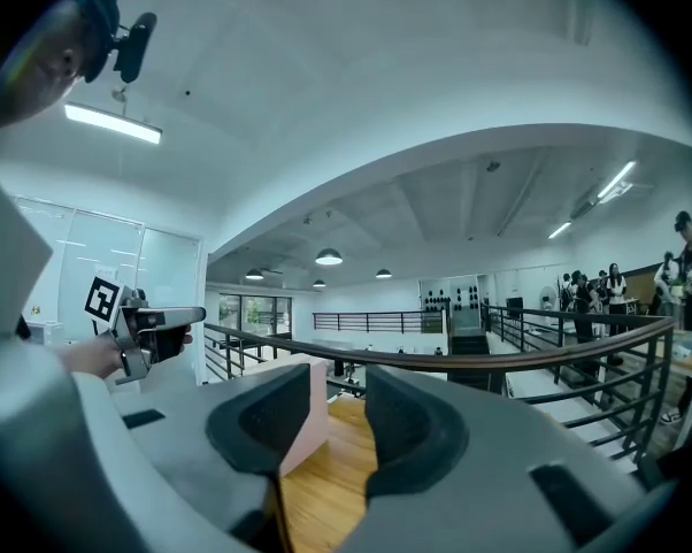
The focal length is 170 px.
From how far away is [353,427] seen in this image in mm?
570

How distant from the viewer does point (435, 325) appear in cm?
599.3

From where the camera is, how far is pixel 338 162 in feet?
3.711

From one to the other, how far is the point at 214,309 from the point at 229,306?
0.691 meters

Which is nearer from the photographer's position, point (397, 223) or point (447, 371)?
point (447, 371)

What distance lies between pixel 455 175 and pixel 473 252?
11.414 feet

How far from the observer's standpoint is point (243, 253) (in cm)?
531.9

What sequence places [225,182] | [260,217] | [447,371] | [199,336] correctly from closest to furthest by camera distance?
1. [447,371]
2. [260,217]
3. [199,336]
4. [225,182]

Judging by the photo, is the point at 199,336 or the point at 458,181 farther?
the point at 458,181

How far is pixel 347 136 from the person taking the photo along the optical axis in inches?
44.45

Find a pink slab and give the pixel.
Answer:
(310, 427)

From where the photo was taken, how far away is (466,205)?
12.010 ft

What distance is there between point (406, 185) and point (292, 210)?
8.968 ft

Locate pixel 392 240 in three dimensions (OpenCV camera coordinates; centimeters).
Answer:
(161.6, -123.4, 586.8)

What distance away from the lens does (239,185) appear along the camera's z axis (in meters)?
2.181

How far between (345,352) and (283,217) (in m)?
1.347

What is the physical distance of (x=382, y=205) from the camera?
385.2cm

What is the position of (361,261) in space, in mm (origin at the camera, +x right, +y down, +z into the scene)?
(639, -612, 7101)
